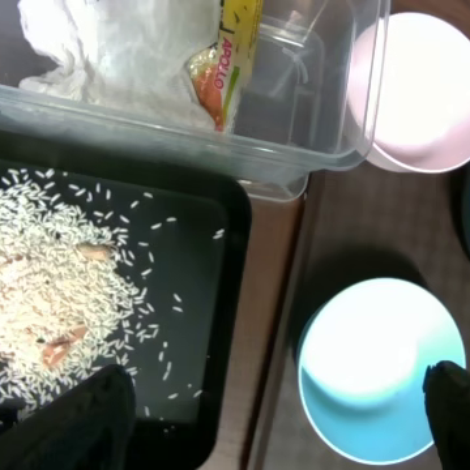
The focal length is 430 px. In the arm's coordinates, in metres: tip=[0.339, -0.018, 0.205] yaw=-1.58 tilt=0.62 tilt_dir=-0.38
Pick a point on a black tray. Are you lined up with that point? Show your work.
Black tray: pixel (199, 263)
Going straight down, the gripper lands at: (197, 317)
Gap right in the image ≈ 0.000 m
Gap up in the image ≈ 0.038 m
Image right, in the arm's axes = (cos(yaw), sin(yaw)) = (cos(-1.58), sin(-1.58)) = (-0.009, -1.000)
Image up, in the arm's axes = (-sin(yaw), cos(yaw)) = (1.000, -0.009)
Move = gap right · image right + gap up · image up = 0.000 · (-0.009, -1.000) + 0.038 · (1.000, -0.009) = (0.038, 0.000) m
New position = tip + move = (0.339, -0.018) + (0.038, 0.000) = (0.377, -0.018) m
Length of the move = √(0.038² + 0.000²) = 0.038 m
Lined up (within 0.02 m)? 0.038 ≥ 0.02, so no
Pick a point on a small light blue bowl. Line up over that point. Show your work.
Small light blue bowl: pixel (375, 432)
Going straight down, the gripper lands at: (197, 317)
Gap right in the image ≈ 0.124 m
Gap up in the image ≈ -0.080 m
Image right, in the arm's axes = (cos(yaw), sin(yaw)) = (cos(-1.58), sin(-1.58)) = (-0.009, -1.000)
Image up, in the arm's axes = (-sin(yaw), cos(yaw)) = (1.000, -0.009)
Move = gap right · image right + gap up · image up = 0.124 · (-0.009, -1.000) + (-0.080) · (1.000, -0.009) = (-0.081, -0.123) m
New position = tip + move = (0.339, -0.018) + (-0.081, -0.123) = (0.258, -0.141) m
Length of the move = √((-0.081)² + (-0.123)²) = 0.147 m
Lined up to begin with (within 0.02 m)? 0.147 ≥ 0.02, so no
